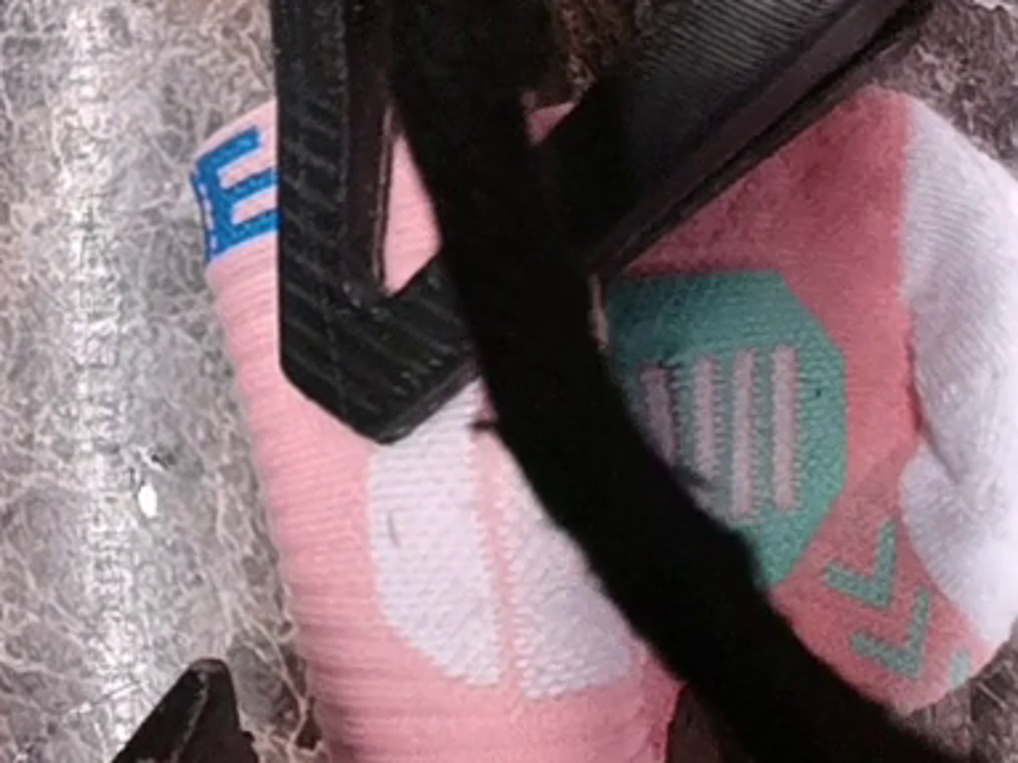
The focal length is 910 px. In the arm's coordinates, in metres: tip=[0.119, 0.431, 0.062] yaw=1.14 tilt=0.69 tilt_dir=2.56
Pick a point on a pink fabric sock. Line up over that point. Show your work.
Pink fabric sock: at (862, 344)
Where the gripper would land: (449, 678)
Offset right in the picture ≈ 0.060 m
Offset up in the picture ≈ 0.040 m
Picture right, in the arm's axes = (cos(yaw), sin(yaw)) = (cos(1.14), sin(1.14)) = (0.418, 0.909)
Picture up, in the arm's axes = (-sin(yaw), cos(yaw)) = (-0.909, 0.418)
Move = offset right · picture right + offset up · picture up = 0.060 · (0.418, 0.909) + 0.040 · (-0.909, 0.418) = (-0.011, 0.071) m
Target = tip + move = (0.119, 0.431) + (-0.011, 0.071) = (0.108, 0.502) m
Length of the move = √((-0.011)² + 0.071²) = 0.072 m
Lined up already (within 0.02 m)? 0.072 ≥ 0.02, so no
